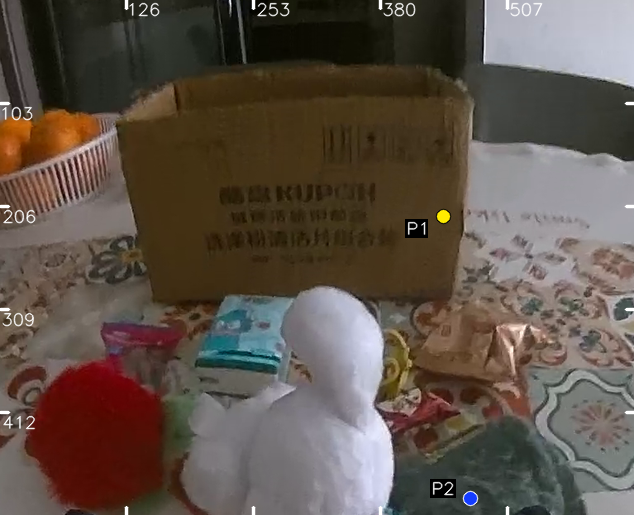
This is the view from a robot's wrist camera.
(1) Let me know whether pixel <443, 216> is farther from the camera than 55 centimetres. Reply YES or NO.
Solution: NO
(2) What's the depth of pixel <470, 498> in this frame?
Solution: 19.5 centimetres
